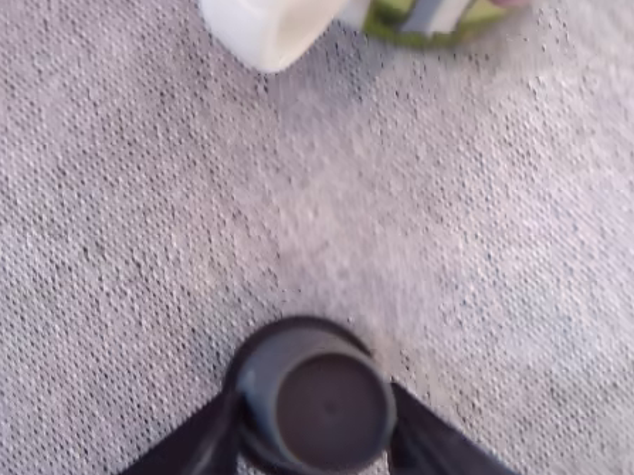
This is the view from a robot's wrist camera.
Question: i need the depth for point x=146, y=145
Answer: 152 millimeters, roughly.

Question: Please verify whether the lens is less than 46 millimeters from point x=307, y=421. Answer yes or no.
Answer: no

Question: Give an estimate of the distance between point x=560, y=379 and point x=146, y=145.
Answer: Straight line: 115 millimeters.

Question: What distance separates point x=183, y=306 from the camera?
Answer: It's 150 millimeters away.

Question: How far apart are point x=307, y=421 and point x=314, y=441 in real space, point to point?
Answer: approx 4 millimeters

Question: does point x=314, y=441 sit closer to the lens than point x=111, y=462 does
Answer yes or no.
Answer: yes

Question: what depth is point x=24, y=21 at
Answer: Its depth is about 150 millimeters.

